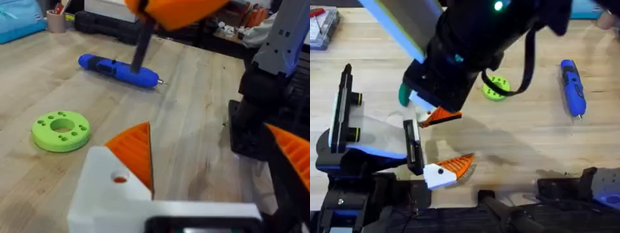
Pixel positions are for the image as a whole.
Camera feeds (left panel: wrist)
Along the camera's viewing axis, the spot at pixel (259, 176) is 40.0 cm out.
The distance from the camera to the spot at pixel (230, 24) is 162.9 cm.
Of the pair the spot at pixel (62, 217) and the spot at pixel (185, 103), the one farther out is the spot at pixel (185, 103).
The extra depth of the spot at pixel (86, 58) over the spot at pixel (15, 199) is 30.5 cm.
